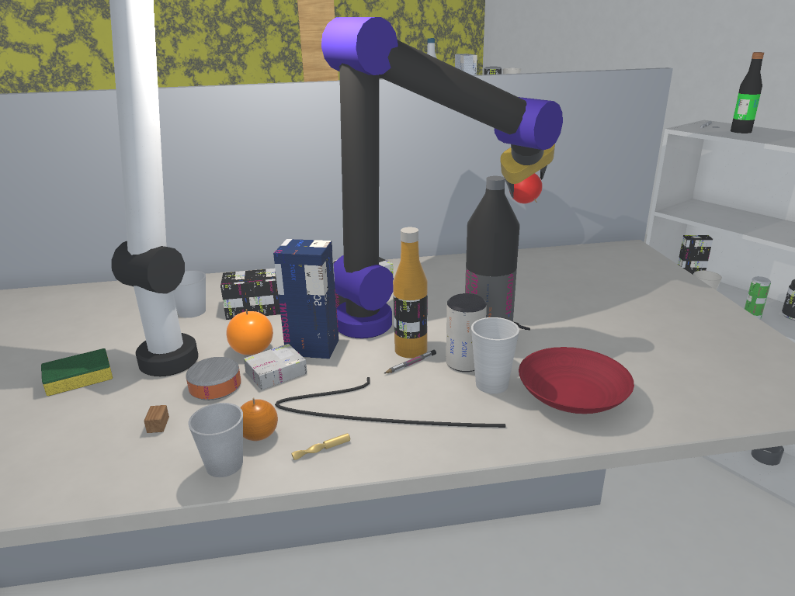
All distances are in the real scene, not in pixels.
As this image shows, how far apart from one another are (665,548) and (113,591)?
163.2cm

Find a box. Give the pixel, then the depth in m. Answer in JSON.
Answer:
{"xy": [307, 296], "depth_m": 1.037}

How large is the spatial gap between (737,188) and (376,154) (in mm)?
1582

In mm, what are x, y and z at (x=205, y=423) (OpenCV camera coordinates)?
(-264, 172, 832)

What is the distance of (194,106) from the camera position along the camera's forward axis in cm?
128.6

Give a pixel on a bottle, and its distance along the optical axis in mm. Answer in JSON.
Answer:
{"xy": [410, 299], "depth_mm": 1032}

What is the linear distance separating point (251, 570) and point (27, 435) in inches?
42.48

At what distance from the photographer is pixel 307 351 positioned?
1.086 metres

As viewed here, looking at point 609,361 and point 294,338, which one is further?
point 294,338

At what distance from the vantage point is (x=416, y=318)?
1.050 metres

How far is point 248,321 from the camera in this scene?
3.504 feet

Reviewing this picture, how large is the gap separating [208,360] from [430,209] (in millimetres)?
677

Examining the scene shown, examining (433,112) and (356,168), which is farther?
(433,112)

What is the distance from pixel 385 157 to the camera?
4.577 ft

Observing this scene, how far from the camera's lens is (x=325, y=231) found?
4.756ft

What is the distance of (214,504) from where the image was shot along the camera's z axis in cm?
77.7

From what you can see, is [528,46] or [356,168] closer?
[356,168]

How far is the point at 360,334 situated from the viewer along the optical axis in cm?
114.3

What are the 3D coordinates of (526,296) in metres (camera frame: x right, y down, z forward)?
(0.277, -0.002, 1.299)
